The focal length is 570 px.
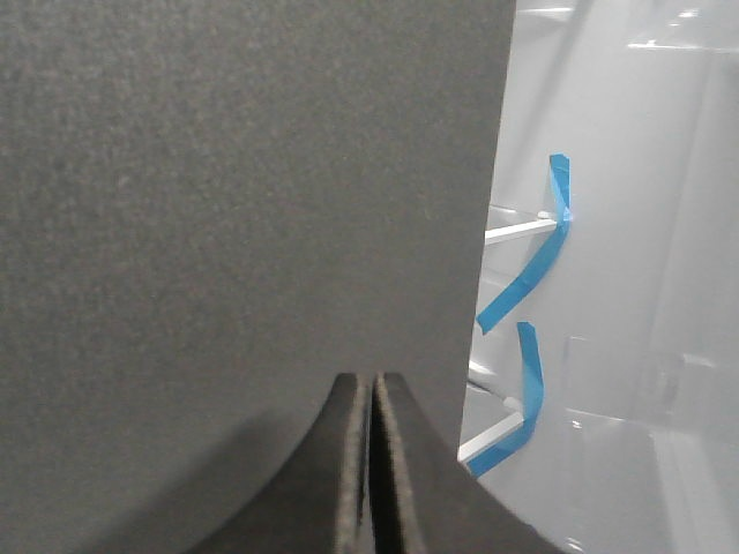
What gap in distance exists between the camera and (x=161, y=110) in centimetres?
12.5

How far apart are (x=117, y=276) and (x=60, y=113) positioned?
1.42 inches

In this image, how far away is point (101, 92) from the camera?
0.377 ft

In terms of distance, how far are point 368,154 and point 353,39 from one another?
36 mm

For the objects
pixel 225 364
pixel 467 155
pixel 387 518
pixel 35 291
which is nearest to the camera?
pixel 387 518

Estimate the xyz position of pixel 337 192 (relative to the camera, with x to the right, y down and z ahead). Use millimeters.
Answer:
(-10, -19, 178)

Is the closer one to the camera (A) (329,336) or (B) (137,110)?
(B) (137,110)

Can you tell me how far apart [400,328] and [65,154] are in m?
0.150

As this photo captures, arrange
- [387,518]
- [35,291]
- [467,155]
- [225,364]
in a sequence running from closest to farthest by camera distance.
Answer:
[387,518] → [35,291] → [225,364] → [467,155]

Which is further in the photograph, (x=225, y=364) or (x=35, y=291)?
(x=225, y=364)

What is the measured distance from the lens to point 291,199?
0.163 meters

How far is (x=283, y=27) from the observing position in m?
0.148

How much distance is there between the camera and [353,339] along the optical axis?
8.23 inches

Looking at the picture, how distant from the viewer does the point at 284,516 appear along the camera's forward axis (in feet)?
0.218

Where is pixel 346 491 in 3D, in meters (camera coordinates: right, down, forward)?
(-0.003, 0.030, 0.073)

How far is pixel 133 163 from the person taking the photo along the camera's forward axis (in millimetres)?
123

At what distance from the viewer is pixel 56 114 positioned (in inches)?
4.33

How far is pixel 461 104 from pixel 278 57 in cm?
9.5

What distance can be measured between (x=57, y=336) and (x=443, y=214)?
15.3 centimetres

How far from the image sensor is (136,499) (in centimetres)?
15.3

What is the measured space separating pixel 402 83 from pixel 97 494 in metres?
0.149

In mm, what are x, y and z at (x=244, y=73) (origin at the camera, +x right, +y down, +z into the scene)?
(-31, -45, 141)
